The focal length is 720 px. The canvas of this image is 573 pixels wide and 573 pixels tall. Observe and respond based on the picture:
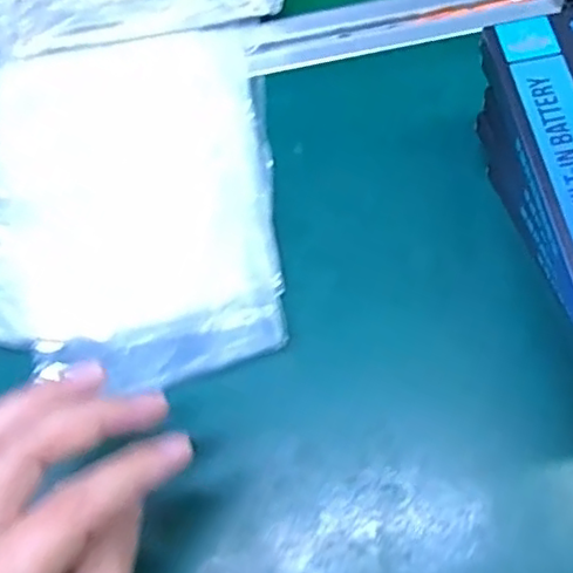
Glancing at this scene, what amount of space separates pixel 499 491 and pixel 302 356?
107 millimetres

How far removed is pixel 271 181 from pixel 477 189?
108mm

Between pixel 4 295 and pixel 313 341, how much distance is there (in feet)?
0.499

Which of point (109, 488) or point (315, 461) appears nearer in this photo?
point (109, 488)

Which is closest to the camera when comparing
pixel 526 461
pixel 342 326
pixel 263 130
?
pixel 526 461

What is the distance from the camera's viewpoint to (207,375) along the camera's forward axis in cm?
34.4

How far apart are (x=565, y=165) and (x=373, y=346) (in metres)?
0.126

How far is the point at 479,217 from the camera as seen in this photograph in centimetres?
35.5

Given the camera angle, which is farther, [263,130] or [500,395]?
[263,130]

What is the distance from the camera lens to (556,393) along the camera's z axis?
0.319 m

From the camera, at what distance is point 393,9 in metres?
0.434

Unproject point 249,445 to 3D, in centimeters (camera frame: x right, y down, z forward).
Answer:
(-1.6, 7.2, 34.0)

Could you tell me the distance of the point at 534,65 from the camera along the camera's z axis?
290 millimetres

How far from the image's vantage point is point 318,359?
1.139 feet

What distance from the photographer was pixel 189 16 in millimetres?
426

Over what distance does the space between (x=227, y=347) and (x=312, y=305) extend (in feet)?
0.147

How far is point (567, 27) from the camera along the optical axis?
29.4 centimetres

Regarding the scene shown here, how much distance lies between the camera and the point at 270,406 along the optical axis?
34.4 cm

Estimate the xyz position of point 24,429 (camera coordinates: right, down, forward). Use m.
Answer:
(-0.089, 0.048, 0.263)

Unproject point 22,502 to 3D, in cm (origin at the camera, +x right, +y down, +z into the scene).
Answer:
(-8.7, 7.1, 25.8)

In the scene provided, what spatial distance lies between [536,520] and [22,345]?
248 mm

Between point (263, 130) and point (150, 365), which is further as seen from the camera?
point (263, 130)

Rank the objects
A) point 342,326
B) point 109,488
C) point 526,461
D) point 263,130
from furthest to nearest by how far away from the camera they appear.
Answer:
point 263,130, point 342,326, point 526,461, point 109,488
